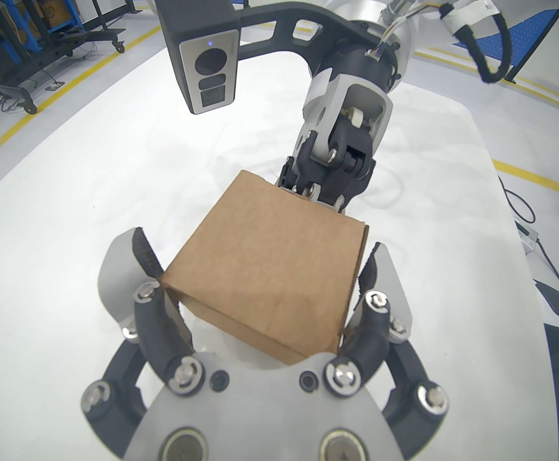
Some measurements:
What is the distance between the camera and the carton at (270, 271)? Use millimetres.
Roughly 97 mm
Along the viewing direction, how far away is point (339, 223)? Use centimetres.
Roughly 11.6 cm
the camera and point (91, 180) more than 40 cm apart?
No
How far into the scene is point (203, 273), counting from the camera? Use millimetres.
Roughly 93 mm
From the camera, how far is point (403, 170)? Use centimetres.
Roughly 26.3 cm
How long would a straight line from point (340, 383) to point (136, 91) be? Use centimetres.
Roughly 41.2 cm
